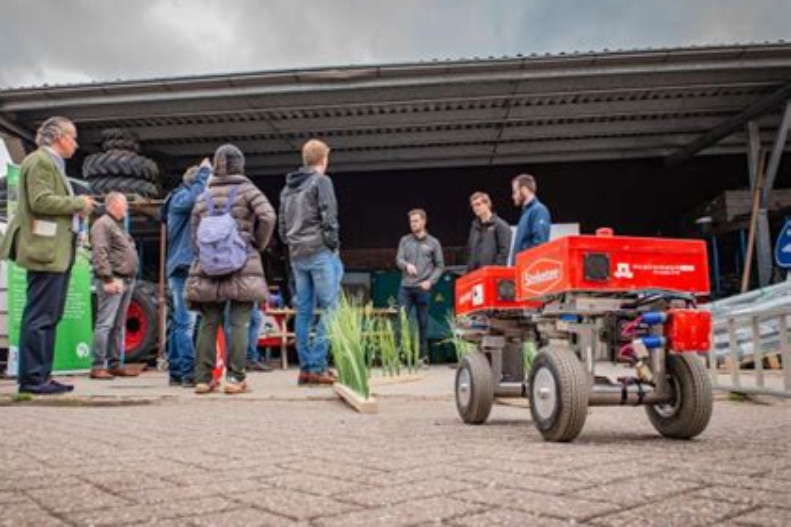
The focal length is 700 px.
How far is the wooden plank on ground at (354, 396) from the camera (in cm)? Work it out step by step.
Opposite edges: (332, 388), (378, 408)
Physical size ≈ 27.3 cm
Size in pixels = √((378 - 332)² + (408 - 388)²) = 50 px
Distance = focal length × physical size / size in pixels = 700 × 27.3 / 50 = 382.2 cm
